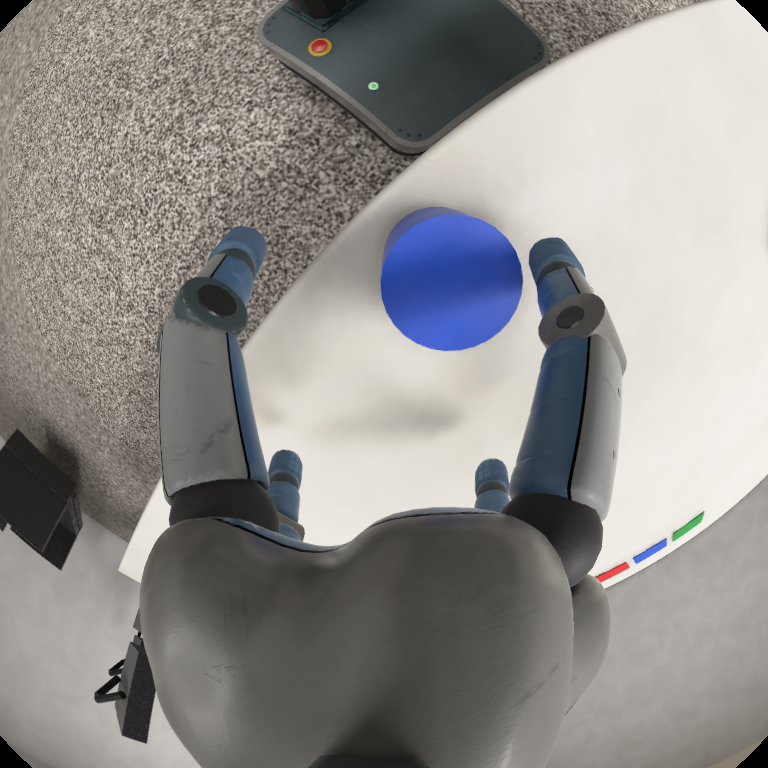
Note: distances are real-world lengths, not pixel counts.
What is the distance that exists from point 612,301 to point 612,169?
0.290 feet

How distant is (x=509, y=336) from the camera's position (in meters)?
0.188

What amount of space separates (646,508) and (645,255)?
418mm

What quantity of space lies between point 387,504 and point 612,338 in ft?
0.896

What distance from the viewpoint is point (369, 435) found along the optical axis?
24.0 cm

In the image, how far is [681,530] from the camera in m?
0.434

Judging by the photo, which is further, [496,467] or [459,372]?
[459,372]

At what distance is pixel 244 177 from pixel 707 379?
1.089 metres

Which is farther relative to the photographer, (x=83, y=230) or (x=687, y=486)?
(x=83, y=230)

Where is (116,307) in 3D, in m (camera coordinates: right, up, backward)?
(-1.108, 0.317, -0.941)

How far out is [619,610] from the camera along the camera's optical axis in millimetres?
3130

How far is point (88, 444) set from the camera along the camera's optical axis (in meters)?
1.497

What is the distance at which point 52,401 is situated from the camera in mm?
1277

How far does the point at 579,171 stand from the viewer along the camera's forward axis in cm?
12.3

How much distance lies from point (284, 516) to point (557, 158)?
9.33 inches

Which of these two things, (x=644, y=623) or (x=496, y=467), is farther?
(x=644, y=623)

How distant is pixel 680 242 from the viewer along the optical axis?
0.443ft

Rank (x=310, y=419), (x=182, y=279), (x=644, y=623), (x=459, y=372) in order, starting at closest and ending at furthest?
(x=459, y=372) < (x=310, y=419) < (x=182, y=279) < (x=644, y=623)

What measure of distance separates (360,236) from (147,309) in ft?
4.035

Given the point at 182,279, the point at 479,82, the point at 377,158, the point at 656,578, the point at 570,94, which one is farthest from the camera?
the point at 656,578

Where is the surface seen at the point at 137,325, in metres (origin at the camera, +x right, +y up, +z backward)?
(-1.010, 0.240, -0.995)

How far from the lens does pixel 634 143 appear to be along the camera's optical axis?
0.343ft

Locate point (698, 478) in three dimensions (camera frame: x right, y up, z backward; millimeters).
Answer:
(518, -156, -313)
